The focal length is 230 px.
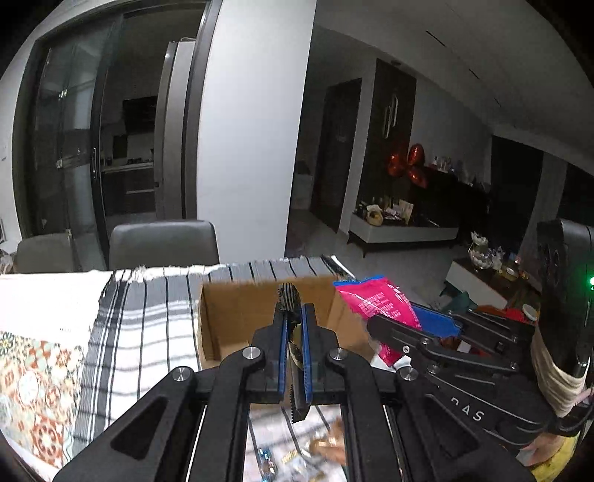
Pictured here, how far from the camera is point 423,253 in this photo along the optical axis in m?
2.745

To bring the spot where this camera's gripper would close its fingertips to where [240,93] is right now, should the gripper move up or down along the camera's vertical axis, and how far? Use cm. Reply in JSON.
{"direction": "up", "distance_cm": 91.8}

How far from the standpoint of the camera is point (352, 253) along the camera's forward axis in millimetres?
2490

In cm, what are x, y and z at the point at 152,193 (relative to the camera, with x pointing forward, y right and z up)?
(267.1, -197.4, 81.9)

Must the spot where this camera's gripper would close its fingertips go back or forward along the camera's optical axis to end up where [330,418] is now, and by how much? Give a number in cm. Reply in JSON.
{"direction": "forward", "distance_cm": 15.2}

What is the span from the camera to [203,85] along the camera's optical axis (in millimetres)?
925

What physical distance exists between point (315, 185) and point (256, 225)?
2.317 metres

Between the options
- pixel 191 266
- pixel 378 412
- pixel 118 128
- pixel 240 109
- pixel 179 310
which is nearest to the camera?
pixel 378 412

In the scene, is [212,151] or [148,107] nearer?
[212,151]

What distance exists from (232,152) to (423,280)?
6.996 feet

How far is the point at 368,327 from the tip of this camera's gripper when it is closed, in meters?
0.057

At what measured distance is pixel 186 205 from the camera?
1.230m

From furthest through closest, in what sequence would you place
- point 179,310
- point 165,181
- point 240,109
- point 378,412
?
point 165,181 → point 240,109 → point 179,310 → point 378,412

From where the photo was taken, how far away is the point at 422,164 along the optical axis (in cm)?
241.6

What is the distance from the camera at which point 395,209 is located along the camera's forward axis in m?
2.530

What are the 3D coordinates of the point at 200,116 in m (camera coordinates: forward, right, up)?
(1.014, -0.513, 0.745)

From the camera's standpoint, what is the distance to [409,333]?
0.400 ft

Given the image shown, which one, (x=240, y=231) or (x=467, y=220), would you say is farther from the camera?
(x=467, y=220)

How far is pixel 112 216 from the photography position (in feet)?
8.236

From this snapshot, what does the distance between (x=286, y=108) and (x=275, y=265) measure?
1002mm

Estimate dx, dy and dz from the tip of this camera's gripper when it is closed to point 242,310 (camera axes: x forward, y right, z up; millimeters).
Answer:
(223, -84, -60)

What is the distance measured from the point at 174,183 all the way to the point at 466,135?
404.7cm

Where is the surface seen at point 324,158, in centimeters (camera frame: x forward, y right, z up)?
(317.7, 44.6, 140.3)

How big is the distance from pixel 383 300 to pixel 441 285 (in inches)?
96.35

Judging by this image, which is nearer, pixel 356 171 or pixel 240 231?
pixel 240 231

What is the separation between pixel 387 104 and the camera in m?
2.026

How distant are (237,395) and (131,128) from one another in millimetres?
3802
